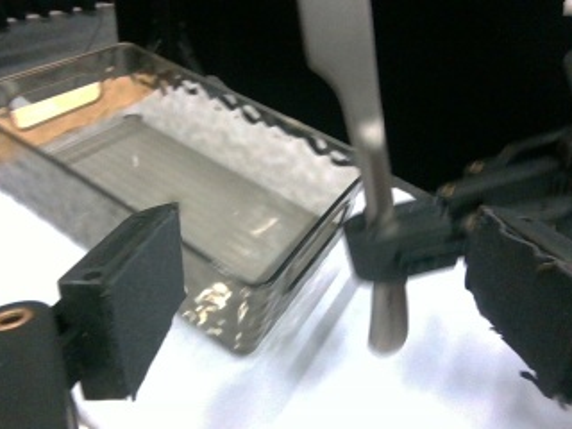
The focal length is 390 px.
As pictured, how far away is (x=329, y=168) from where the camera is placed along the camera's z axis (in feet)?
1.04

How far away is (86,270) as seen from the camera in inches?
2.74

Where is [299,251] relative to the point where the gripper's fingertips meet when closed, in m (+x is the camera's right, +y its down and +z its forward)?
(-0.003, 0.013, 0.105)

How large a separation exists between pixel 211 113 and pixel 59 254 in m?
0.17

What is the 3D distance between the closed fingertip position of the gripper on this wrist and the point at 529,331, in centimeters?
5.6

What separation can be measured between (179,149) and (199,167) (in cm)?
3.3

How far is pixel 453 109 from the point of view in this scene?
2.141 ft

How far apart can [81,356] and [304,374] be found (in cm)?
19.6

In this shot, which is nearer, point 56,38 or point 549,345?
point 549,345

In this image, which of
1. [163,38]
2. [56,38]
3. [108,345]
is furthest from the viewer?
[56,38]

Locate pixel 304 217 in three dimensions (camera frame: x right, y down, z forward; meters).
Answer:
(0.017, 0.002, 0.344)

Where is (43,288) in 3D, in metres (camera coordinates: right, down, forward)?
(-0.160, 0.049, 0.256)

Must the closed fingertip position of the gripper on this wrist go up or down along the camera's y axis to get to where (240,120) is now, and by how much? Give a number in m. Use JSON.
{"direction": "up", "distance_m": 0.090}

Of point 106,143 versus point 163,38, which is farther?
point 163,38

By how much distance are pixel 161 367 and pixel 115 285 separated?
189 millimetres

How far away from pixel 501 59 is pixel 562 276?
62.4 cm

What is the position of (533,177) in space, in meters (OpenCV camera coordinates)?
(0.103, -0.015, 0.159)

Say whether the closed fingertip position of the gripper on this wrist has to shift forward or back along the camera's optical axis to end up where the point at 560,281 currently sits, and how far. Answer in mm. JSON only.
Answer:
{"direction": "back", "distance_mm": 46}

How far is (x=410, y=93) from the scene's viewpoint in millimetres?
687

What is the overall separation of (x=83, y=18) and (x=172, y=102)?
82.50 inches

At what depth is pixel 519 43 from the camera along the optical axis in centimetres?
54.8

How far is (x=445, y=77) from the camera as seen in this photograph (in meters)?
0.64

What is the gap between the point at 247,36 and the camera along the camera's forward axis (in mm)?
1027

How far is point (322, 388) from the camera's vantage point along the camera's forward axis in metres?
0.24

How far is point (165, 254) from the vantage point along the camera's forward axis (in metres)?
0.09

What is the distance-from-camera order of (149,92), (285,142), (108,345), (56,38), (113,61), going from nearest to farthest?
(108,345) < (285,142) < (113,61) < (149,92) < (56,38)
